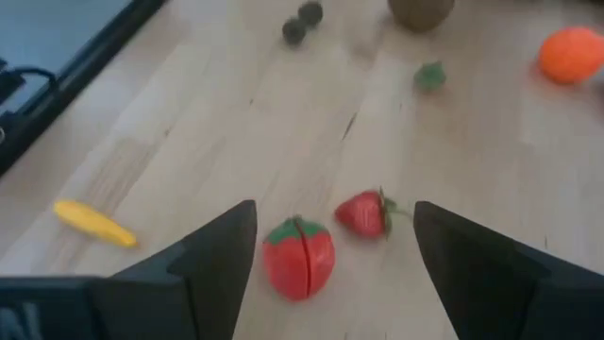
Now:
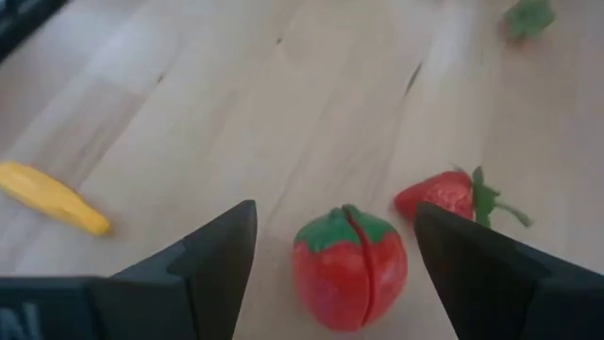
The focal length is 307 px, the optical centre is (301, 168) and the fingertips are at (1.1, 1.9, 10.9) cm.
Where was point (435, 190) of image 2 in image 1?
[356, 203]
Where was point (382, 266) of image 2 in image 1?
[315, 253]
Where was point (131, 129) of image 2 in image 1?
[148, 171]
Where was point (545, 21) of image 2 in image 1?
[441, 79]
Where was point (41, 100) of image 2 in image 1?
[81, 152]
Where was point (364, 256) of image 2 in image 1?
[303, 246]
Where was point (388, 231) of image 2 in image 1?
[320, 230]
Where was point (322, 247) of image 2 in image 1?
[279, 242]
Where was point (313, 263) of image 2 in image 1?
[273, 252]
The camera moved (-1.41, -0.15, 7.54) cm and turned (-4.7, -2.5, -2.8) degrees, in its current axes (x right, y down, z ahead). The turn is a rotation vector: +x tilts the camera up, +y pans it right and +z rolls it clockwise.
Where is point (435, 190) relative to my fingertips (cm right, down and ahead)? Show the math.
Same point in image 1: (356, 203)
Lens distortion: small
Without the rotation = (356, 203) rotated by (4.7, 2.5, 2.8) degrees = (368, 181)
Disparity in x = 368 − 435 = -67 px
Pixels from centre = 368 − 301 = 67 px
Depth = (focal length × move right − pixels from centre × move ahead) ÷ disparity = (307 × (-1.41) − 67 × 7.54) ÷ (-67) = (-432.87 − 505.18) ÷ (-67) = -938.05 ÷ (-67) = 14.0 cm
Right of the camera = (x − centre x) × depth ÷ focal length = (435 − 301) × 14.0 ÷ 307 = 6.1 cm
Down from the camera = (y − centre y) × depth ÷ focal length = (190 − 168) × 14.0 ÷ 307 = 1.0 cm
From the fingertips = (right, down, depth) − fingertips = (6.1, 1.0, 14.0) − (1.1, 1.9, 10.9) = (5.0, -0.9, 3.1) cm
Between the fingers? no
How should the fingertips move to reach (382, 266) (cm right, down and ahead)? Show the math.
Same point in image 1: (315, 253)
Lens distortion: small
Without the rotation = (315, 253) rotated by (4.7, 2.5, 2.8) degrees = (325, 228)
Disparity in x = 325 − 382 = -57 px
Pixels from centre = 325 − 301 = 24 px
Depth = (focal length × move right − pixels from centre × move ahead) ÷ disparity = (307 × (-1.41) − 24 × 7.54) ÷ (-57) = (-432.87 − 180.96) ÷ (-57) = -613.83 ÷ (-57) = 10.8 cm
Right of the camera = (x − centre x) × depth ÷ focal length = (382 − 301) × 10.8 ÷ 307 = 2.8 cm
Down from the camera = (y − centre y) × depth ÷ focal length = (266 − 168) × 10.8 ÷ 307 = 3.4 cm
From the fingertips = (right, down, depth) − fingertips = (2.8, 3.4, 10.8) − (1.1, 1.9, 10.9) = (1.7, 1.5, -0.1) cm
Between the fingers? maybe
